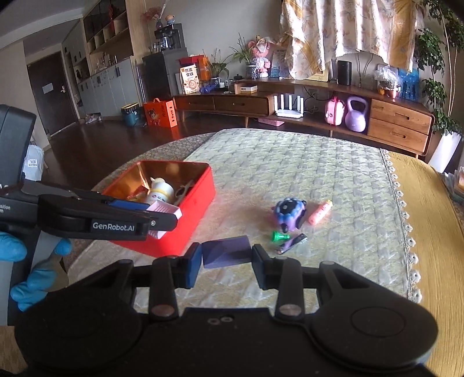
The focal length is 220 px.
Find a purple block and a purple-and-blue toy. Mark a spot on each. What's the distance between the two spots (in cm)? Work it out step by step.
Purple block: at (228, 251), depth ≈ 14.0 cm
Purple-and-blue toy: at (289, 211), depth ≈ 30.1 cm
Offset across the image ≈ 8.9 cm
Depth offset = 30.1 - 14.0 = 16.1 cm
Total distance = √(offset across the image² + depth offset²) = √(8.9² + 16.1²) = 18.4 cm
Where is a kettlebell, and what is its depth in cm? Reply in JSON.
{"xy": [355, 119], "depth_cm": 133.0}
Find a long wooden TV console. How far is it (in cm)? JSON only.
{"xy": [400, 123], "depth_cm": 110.5}
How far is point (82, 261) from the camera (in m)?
0.32
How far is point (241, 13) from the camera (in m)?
1.53
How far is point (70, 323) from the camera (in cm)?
4.1
